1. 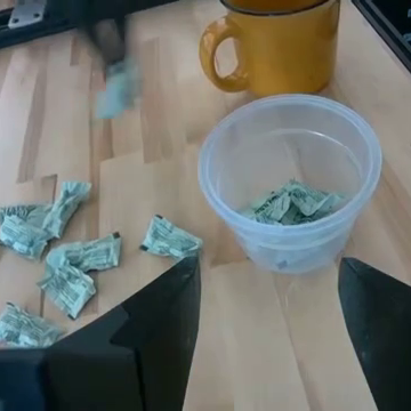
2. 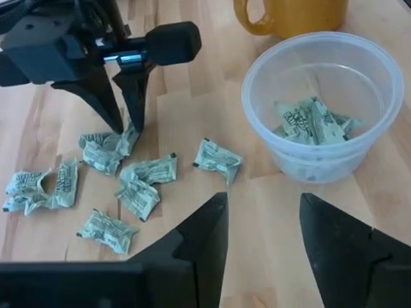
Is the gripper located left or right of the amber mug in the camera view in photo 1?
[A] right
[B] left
B
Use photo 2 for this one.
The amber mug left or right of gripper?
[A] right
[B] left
A
